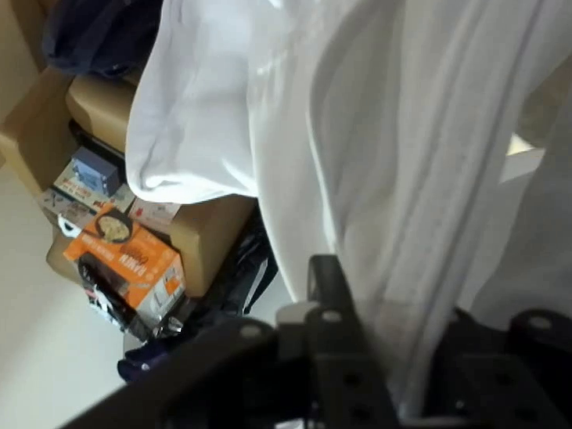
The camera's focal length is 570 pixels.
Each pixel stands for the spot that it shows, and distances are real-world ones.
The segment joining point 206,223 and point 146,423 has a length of 154 cm.
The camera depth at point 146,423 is 9 cm.
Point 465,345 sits 12 cm from the camera.
